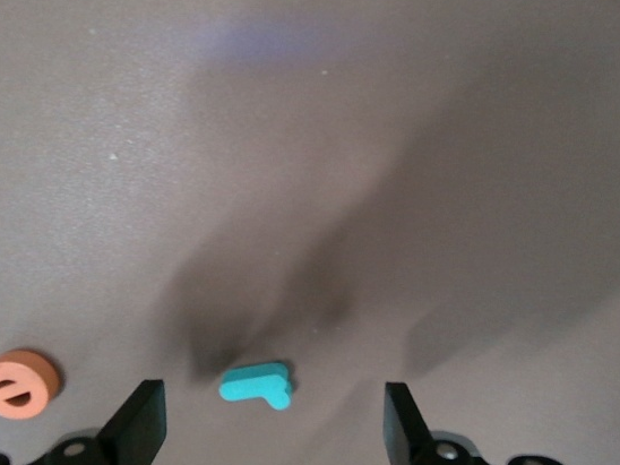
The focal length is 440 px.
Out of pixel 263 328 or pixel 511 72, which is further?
pixel 263 328

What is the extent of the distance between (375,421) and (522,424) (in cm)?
6.2

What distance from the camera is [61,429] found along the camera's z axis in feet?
0.573

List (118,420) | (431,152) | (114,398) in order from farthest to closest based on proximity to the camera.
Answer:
(114,398)
(431,152)
(118,420)

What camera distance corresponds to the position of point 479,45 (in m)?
0.137

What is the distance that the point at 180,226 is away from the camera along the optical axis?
0.496 ft

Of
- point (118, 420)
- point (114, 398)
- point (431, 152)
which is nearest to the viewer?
point (118, 420)

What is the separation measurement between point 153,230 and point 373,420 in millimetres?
115

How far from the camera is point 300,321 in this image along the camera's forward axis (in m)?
0.163

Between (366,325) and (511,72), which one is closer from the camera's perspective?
(511,72)

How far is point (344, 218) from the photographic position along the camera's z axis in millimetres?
152

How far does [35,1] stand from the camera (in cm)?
13.0

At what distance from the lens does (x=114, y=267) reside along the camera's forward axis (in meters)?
0.155

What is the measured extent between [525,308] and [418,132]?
3.12 inches

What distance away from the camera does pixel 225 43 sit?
0.135 meters

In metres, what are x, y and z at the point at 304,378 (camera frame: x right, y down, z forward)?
(-0.002, 0.057, 0.171)

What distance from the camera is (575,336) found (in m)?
0.169

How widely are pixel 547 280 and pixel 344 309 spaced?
0.076m

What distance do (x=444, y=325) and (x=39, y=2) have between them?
171 millimetres

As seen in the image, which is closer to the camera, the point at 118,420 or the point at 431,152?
the point at 118,420

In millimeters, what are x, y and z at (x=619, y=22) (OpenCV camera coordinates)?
(96, -65, 136)

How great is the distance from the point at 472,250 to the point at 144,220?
11.6cm

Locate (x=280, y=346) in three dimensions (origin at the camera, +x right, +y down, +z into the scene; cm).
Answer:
(-1.1, 4.4, 16.6)
